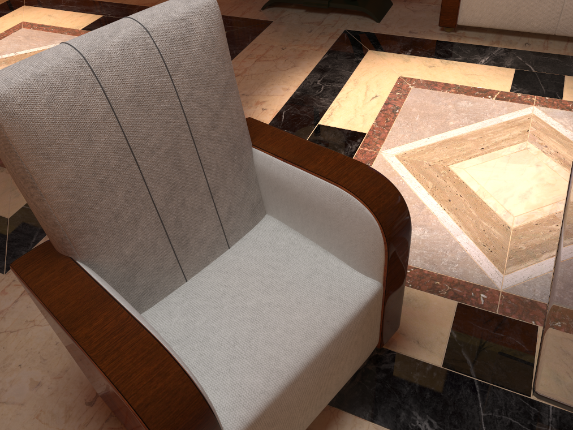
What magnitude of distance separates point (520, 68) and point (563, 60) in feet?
0.83

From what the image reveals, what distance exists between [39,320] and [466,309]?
1.40m

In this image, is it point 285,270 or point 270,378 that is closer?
point 270,378

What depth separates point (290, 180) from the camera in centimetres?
127

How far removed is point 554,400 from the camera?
0.88m

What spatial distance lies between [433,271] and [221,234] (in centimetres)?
79

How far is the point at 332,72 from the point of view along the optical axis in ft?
9.00

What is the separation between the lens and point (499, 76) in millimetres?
2583

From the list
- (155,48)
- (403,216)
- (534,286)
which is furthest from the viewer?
(534,286)

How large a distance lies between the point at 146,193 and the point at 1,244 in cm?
119

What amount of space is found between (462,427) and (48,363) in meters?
1.23

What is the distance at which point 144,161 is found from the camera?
3.51 feet

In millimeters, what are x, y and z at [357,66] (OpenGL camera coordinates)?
(394, 828, -2768)

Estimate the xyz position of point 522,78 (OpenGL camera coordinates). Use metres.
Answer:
(1.21, 0.70, -2.55)

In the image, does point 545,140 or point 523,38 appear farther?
point 523,38

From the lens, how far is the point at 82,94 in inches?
37.1

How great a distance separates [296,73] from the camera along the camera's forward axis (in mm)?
2759

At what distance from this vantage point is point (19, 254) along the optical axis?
1.92 meters

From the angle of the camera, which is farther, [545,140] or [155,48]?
[545,140]

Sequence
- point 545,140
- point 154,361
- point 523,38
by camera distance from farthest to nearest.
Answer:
point 523,38 > point 545,140 > point 154,361

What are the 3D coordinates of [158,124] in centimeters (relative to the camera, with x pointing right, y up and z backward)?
(-27, 19, -106)

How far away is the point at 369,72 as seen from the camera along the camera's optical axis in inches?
107

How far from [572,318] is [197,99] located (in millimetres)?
898
